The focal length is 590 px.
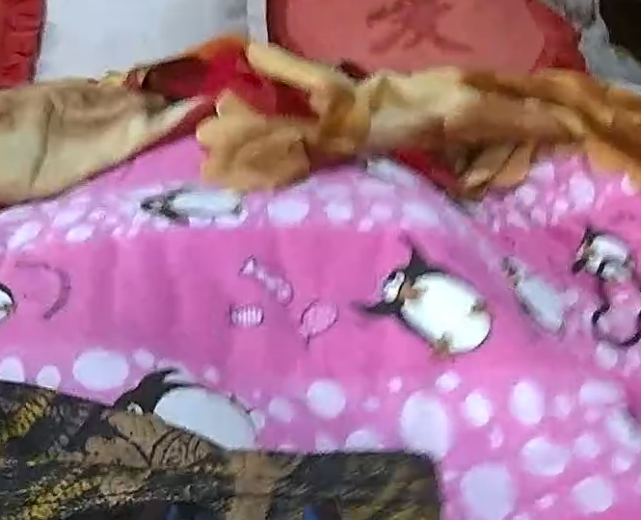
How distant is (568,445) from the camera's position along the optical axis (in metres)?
0.18

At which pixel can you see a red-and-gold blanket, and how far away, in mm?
[484,115], 389 mm

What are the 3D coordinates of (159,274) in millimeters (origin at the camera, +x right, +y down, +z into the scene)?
(-65, 5, 234)

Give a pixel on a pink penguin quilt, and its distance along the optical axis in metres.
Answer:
[628, 413], 0.193 metres

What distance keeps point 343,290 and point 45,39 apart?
1.882 feet

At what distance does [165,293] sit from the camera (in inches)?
8.93

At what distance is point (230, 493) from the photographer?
0.16 meters

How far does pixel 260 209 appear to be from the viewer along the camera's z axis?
0.871 feet

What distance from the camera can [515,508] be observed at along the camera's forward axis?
175 millimetres

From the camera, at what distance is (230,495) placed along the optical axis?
15.6 cm

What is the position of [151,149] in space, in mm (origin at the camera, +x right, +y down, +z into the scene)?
(-100, -69, 346)

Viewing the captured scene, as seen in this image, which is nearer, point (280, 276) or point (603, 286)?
point (280, 276)

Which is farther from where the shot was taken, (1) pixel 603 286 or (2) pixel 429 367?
(1) pixel 603 286

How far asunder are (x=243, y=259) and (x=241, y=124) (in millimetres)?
134

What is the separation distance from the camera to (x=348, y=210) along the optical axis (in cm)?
26.4

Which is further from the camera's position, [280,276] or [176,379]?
[280,276]

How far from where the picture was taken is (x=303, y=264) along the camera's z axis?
0.24m

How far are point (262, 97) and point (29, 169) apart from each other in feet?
0.48

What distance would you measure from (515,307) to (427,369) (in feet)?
0.15
